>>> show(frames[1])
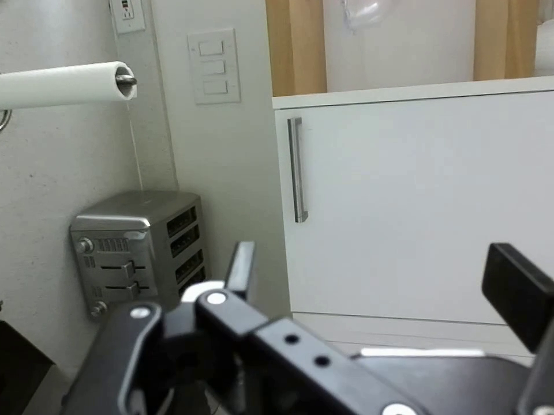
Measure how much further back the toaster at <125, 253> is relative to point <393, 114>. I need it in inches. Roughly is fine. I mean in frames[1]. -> Something like 10 inches.
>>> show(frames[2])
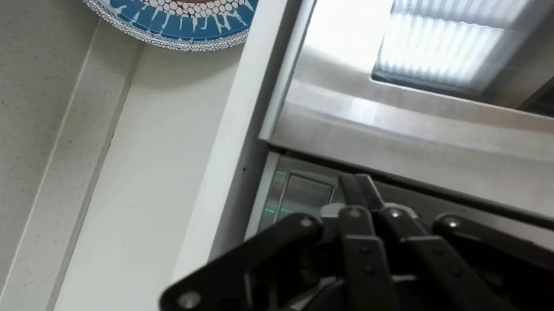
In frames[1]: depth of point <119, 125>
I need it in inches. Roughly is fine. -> Close to 41 inches.
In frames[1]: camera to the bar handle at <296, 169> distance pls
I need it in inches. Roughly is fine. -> 27 inches or so.
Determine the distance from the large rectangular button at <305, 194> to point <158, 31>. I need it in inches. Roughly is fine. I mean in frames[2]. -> Straight line: 19 inches.
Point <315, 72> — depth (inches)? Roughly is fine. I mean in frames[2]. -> Point <315, 72> sits about 8 inches away.
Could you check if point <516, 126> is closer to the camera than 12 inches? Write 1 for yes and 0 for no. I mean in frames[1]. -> 0
